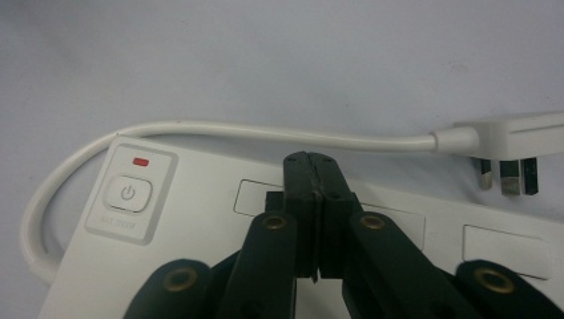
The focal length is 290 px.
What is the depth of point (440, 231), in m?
0.109
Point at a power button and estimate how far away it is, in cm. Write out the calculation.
Pixel: (128, 192)
Opposite edges: (125, 209), (131, 179)
Apparent size = √((131 − 125)² + (209 − 179)²) = 31 px
True size ≈ 1.2 cm
Depth = focal length × true size ÷ apparent size = 290 × 1.2 ÷ 31 = 11.2 cm
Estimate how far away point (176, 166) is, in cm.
12.1
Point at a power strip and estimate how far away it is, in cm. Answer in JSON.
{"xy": [174, 202], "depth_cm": 11.7}
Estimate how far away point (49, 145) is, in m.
0.155
